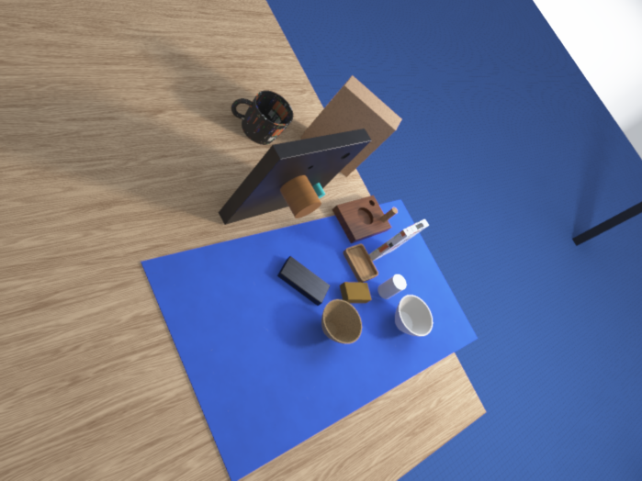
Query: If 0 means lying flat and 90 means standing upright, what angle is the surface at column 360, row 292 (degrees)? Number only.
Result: 0
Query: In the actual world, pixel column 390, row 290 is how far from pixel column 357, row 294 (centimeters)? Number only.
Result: 7.4
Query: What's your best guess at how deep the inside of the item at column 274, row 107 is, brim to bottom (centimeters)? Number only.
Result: 6.6
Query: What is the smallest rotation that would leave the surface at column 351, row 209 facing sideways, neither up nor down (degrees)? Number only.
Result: 90
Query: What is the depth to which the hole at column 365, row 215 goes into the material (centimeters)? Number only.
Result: 1.0
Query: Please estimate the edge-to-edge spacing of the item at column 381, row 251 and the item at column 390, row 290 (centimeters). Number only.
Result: 4.9
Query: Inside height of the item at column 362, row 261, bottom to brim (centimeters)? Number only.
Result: 0.8
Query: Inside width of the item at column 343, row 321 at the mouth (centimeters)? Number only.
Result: 7.6
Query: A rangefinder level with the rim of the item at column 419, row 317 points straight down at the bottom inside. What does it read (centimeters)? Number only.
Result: 3.6
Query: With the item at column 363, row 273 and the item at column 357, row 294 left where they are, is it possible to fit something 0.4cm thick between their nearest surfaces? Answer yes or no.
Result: yes
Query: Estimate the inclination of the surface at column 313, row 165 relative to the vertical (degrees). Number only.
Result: 1
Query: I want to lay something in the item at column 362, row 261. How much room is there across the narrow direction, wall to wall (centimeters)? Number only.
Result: 4.5
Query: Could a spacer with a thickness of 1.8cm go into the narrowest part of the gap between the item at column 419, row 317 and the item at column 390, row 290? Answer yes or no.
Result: no
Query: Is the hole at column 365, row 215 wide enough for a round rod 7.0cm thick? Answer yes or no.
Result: no
